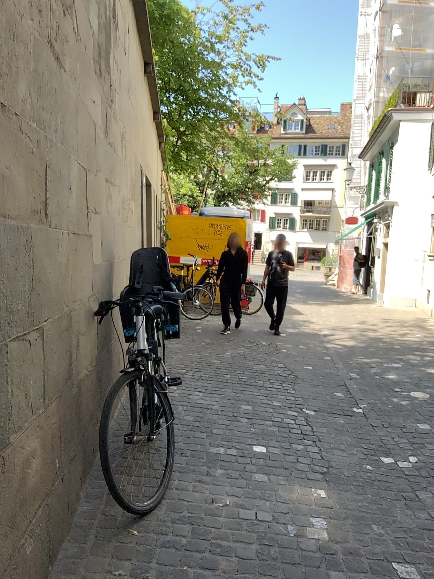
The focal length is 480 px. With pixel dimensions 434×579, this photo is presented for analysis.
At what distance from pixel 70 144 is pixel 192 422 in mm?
2315

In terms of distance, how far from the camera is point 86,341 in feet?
8.57

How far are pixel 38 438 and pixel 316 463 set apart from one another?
6.60ft

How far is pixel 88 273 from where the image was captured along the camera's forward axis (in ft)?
8.82

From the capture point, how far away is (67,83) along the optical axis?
2160 mm

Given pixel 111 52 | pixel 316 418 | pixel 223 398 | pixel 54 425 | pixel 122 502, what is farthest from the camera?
pixel 223 398

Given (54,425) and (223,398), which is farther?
(223,398)

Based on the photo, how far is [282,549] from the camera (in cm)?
219

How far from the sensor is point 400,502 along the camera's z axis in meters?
2.78

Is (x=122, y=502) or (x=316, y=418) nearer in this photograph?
(x=122, y=502)

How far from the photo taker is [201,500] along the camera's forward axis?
8.44ft

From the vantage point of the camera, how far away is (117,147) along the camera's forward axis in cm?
402

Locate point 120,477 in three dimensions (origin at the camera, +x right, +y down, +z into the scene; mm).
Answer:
(-541, 1044, 2668)

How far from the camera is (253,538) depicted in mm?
2256

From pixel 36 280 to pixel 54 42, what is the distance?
3.21ft

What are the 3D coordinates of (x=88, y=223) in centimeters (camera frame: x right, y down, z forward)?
(-73, -36, 271)

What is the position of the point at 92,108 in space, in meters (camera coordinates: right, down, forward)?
(-0.73, -1.04, 2.80)

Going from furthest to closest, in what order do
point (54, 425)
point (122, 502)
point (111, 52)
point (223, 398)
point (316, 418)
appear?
point (223, 398) → point (316, 418) → point (111, 52) → point (122, 502) → point (54, 425)

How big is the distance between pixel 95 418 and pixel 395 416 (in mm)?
2701

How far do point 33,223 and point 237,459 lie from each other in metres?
2.11

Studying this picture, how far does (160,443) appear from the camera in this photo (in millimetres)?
3205

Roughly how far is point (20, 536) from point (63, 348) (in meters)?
0.76
